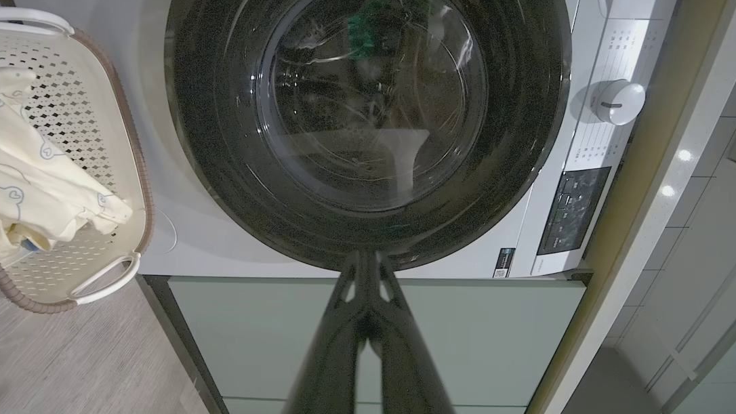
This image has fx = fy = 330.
Please tell me the depth of the spot at x=415, y=152 as seen from the camera. I need it in inches. No need to be exact. Answer: 19
between the spot at x=541, y=11 and the spot at x=308, y=244 which is further from camera Answer: spot at x=308, y=244
I want to know how far the spot at x=207, y=31 is from the camera. I need it in inches. No need to be exact. Answer: 14
Is the gap between the camera and the spot at x=459, y=257 smaller than 11 inches? Answer: No
